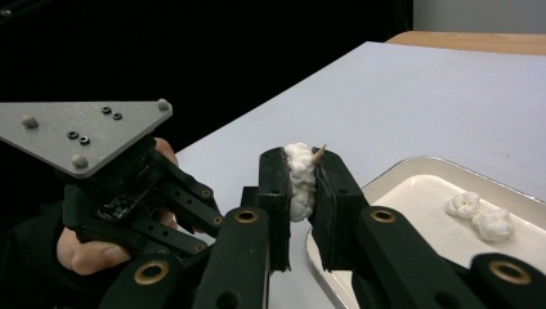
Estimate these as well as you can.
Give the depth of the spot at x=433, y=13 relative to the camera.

approximately 134.1 cm

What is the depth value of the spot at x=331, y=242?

approximately 7.5 cm

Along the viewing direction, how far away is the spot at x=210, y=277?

approximately 5.0 cm

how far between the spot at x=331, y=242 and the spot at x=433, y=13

approximately 163.6 cm

